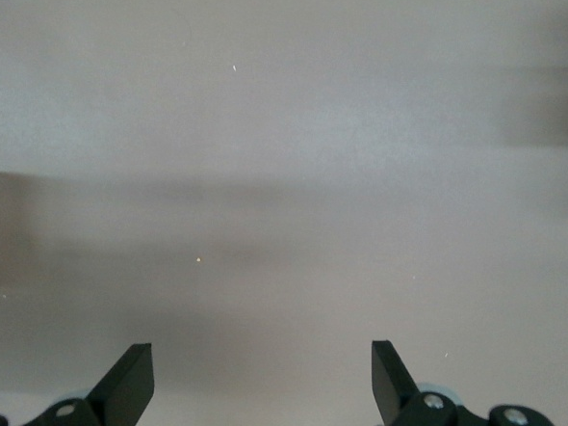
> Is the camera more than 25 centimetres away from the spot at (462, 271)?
yep
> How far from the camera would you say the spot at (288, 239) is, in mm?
539 millimetres
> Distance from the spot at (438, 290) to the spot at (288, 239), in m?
0.229 metres
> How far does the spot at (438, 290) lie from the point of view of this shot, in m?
0.534 metres
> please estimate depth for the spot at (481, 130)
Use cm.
49.9 centimetres
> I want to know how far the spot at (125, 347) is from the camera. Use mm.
582 millimetres
